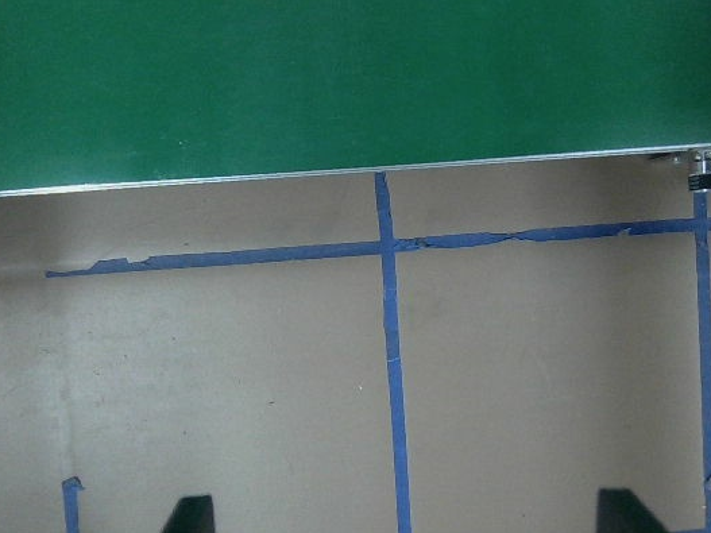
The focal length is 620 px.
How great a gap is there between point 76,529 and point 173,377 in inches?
5.38

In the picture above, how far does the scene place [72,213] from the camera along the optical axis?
455 millimetres

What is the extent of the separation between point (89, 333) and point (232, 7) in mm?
252

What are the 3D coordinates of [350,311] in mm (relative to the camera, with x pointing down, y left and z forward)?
(33, 4, 465)

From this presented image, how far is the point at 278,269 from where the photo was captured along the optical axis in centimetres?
46.2

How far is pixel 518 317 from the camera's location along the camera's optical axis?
0.470 m

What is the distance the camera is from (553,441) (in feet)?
1.556

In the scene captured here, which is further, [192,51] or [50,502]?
[50,502]

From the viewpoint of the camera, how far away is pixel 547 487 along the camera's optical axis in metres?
0.475

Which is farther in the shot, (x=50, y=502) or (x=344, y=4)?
(x=50, y=502)

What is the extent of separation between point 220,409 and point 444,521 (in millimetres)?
191

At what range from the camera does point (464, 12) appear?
1.282 feet

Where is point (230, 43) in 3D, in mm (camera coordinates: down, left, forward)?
(-136, 77, 385)

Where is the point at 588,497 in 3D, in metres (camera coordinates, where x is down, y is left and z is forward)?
(0.178, -0.180, 0.477)

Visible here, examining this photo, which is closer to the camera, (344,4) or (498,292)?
(344,4)

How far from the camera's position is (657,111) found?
1.305 feet

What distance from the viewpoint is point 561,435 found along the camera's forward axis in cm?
47.4

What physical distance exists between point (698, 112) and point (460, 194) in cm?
16.2

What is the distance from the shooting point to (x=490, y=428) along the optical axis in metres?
0.472

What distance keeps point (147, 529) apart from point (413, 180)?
12.95 inches

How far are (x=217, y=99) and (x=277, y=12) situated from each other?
0.064 metres
